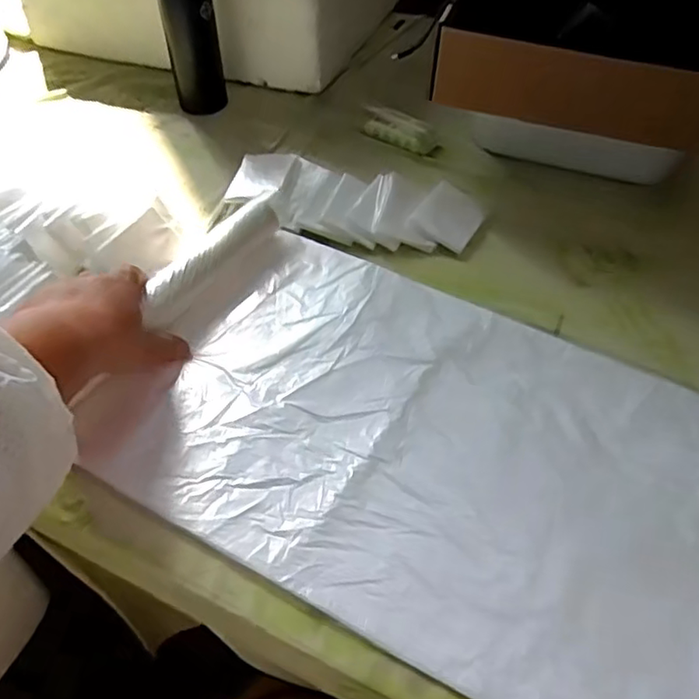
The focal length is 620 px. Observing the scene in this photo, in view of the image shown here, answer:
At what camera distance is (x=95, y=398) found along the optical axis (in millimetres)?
506

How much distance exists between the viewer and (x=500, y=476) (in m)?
0.473

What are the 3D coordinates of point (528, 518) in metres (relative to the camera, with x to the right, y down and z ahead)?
(0.131, 0.124, 0.452)

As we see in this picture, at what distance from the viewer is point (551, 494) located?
46.4 centimetres

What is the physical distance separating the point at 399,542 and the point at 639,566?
0.168 meters

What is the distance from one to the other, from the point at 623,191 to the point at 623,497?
391mm

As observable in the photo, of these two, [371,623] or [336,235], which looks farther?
[336,235]

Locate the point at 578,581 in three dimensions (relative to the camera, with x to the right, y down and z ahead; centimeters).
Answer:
(15.8, 15.9, 42.4)

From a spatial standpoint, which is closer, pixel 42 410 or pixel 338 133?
pixel 42 410

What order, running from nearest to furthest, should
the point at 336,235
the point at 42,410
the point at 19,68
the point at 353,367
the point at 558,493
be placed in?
the point at 42,410
the point at 558,493
the point at 353,367
the point at 336,235
the point at 19,68

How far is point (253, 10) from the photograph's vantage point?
76.5 centimetres

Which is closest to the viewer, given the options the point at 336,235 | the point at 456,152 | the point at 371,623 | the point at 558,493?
the point at 371,623

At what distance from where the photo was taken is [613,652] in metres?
0.394

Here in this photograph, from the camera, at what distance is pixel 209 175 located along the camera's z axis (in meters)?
0.722

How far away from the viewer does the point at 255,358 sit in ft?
1.781

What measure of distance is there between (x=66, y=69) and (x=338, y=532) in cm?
81.0

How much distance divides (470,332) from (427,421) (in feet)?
0.340

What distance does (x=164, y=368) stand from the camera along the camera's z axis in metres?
0.525

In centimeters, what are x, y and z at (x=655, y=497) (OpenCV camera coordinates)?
(22.9, 11.0, 46.2)

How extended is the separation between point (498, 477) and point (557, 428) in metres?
0.070

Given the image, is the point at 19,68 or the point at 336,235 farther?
the point at 19,68

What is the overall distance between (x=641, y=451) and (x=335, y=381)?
25.2 cm

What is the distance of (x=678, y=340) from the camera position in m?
0.561
